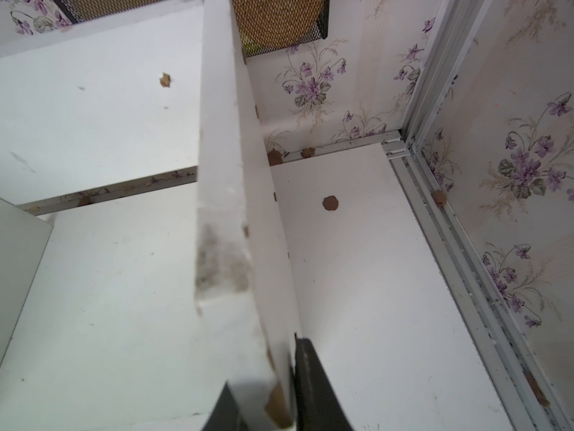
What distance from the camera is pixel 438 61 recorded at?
0.423m

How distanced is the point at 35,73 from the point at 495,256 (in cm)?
57.4

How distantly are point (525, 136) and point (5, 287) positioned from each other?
56.2cm

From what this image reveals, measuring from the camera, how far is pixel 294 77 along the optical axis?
1.412 feet

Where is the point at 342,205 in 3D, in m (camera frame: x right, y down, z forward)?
(0.103, -0.017, 0.462)

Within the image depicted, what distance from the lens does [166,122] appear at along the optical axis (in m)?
0.135

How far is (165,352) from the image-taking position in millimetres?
140

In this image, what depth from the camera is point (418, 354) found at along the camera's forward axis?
1.144ft

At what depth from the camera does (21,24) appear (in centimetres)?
30.0

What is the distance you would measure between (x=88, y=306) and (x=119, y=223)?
0.196ft

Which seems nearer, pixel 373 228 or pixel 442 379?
pixel 442 379

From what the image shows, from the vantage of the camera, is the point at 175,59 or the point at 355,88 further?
the point at 355,88

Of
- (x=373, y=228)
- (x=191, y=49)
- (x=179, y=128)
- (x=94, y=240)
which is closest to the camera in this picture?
(x=191, y=49)

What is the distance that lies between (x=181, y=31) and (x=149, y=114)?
4.6 cm

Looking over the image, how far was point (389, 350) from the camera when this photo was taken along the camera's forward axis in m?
0.353

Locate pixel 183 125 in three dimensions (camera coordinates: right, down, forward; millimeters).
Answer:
(-61, -49, 138)

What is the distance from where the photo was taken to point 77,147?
5.36 inches
